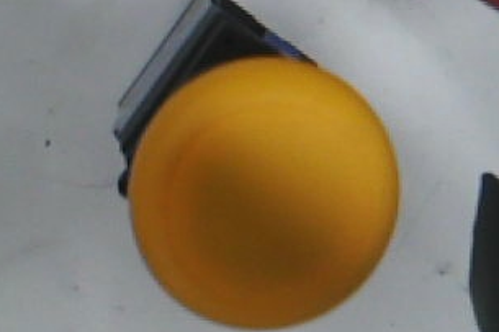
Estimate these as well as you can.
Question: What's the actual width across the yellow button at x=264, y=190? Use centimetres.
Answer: Roughly 3.8 cm

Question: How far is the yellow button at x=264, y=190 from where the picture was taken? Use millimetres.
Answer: Roughly 110 mm

